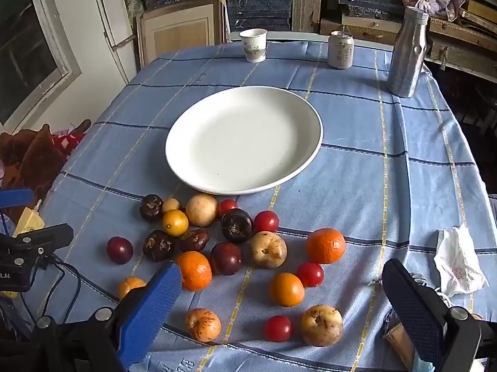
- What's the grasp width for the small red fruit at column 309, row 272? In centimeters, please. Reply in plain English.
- The real-world width of the small red fruit at column 309, row 272 is close to 3.0 centimeters.
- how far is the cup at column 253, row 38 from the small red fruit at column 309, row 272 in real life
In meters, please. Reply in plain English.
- From the small red fruit at column 309, row 272 to the cup at column 253, row 38 it is 0.563 meters.
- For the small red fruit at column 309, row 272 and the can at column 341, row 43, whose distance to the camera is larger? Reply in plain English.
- Of the small red fruit at column 309, row 272 and the can at column 341, row 43, the one with the larger depth is the can.
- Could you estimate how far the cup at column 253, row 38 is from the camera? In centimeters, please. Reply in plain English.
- In this image, the depth of the cup at column 253, row 38 is roughly 53.9 centimeters.
